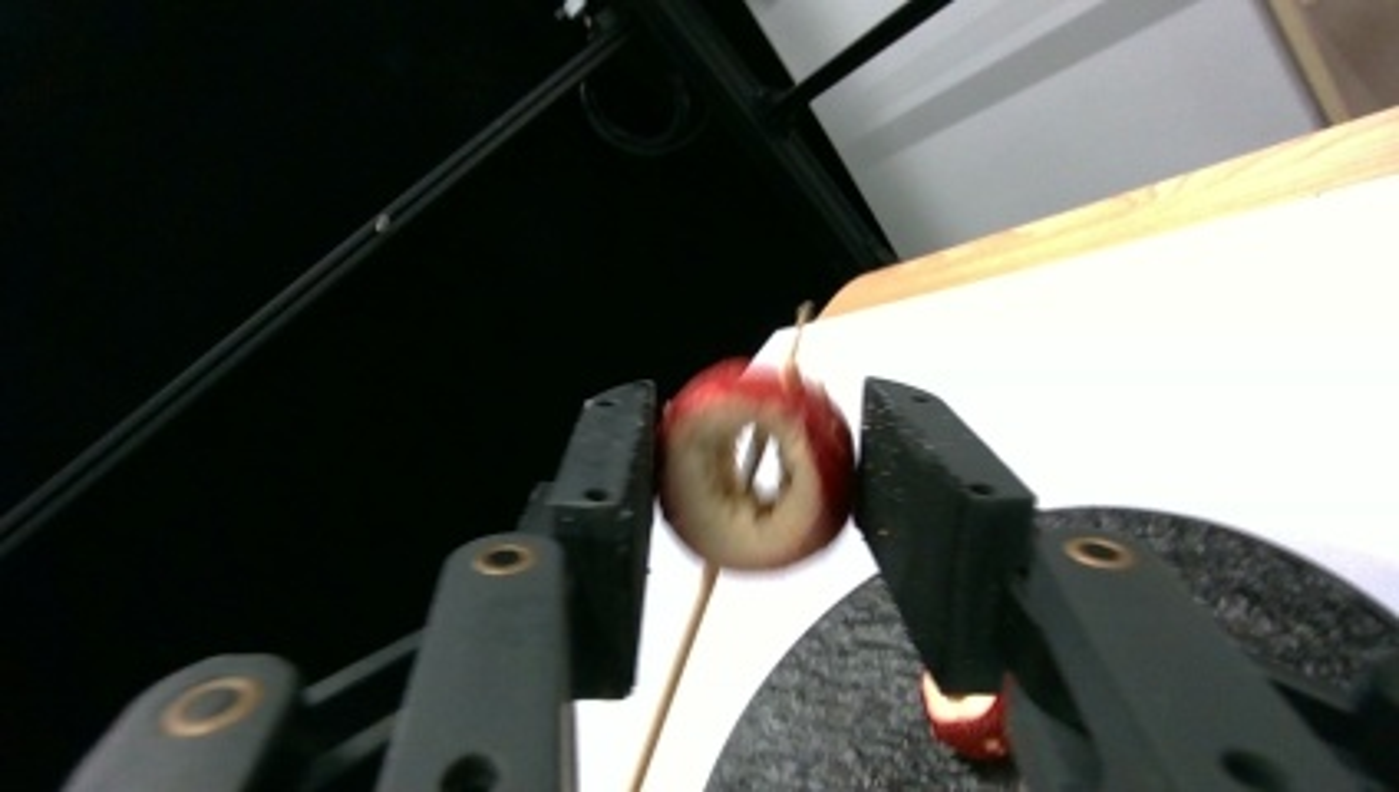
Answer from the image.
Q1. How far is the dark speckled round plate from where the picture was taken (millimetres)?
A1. roughly 251 millimetres

